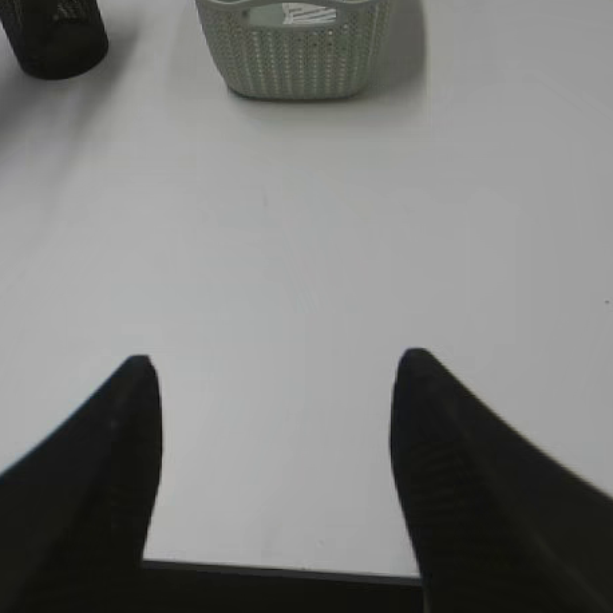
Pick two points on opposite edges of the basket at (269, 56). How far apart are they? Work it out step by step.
Real size ≈ 13.1 cm
Edges: (205, 35), (384, 35)
Size in the image = 384 − 205 = 179 px
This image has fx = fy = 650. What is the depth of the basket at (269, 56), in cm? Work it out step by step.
Depth = focal length × real size / size in the image = 650 × 13.1 / 179 = 47.6 cm
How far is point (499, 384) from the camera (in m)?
0.37
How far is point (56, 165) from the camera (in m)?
0.49
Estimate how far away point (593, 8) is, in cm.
57.4
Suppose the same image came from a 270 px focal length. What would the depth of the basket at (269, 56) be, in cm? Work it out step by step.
Depth = focal length × real size / size in the image = 270 × 13.1 / 179 = 19.8 cm
